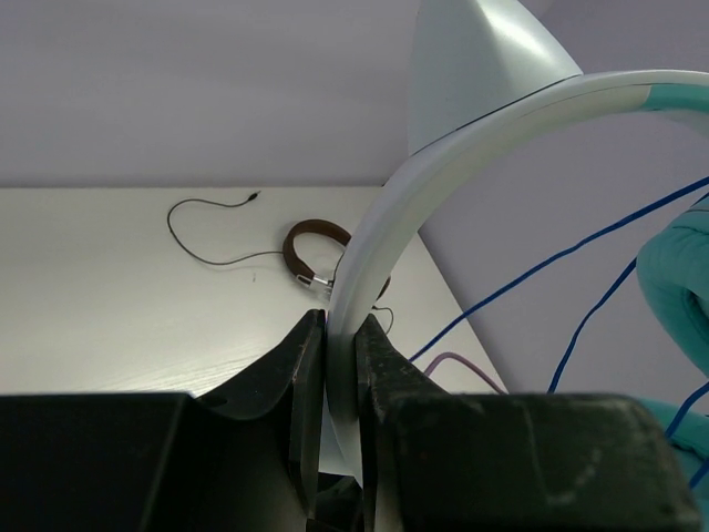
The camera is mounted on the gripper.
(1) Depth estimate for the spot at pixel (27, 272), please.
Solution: about 21.1 inches
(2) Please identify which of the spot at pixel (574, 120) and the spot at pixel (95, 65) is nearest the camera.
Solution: the spot at pixel (574, 120)
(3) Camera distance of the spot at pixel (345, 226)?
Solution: about 35.8 inches
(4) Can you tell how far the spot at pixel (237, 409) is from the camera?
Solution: about 2.7 inches
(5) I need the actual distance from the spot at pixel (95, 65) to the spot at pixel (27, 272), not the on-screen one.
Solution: about 10.5 inches
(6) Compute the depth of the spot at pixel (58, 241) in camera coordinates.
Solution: about 22.7 inches
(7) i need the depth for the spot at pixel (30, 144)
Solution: about 21.3 inches
